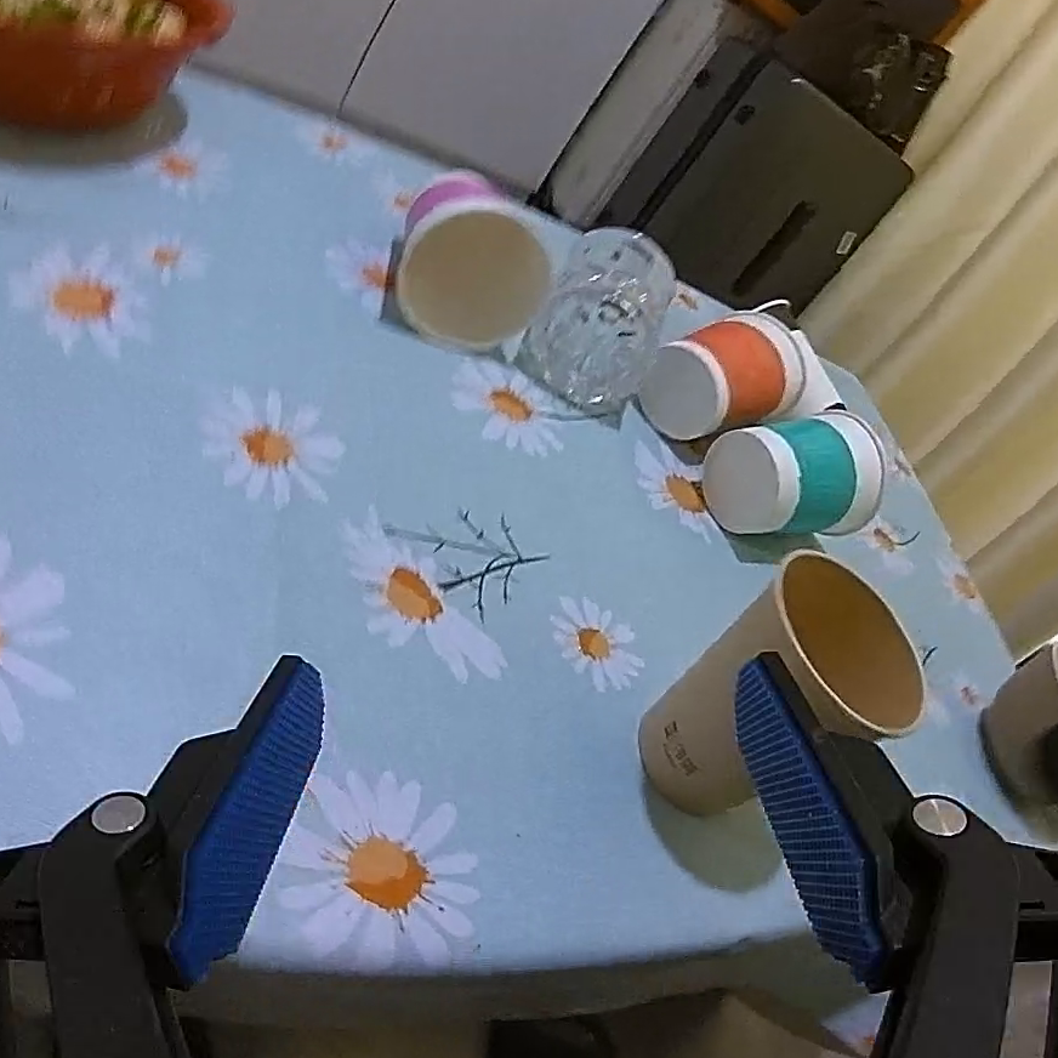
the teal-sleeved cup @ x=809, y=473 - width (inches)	2.3
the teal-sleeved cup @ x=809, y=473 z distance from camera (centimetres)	36.7
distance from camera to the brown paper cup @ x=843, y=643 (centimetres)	24.7
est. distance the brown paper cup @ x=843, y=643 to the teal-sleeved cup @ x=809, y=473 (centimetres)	13.8
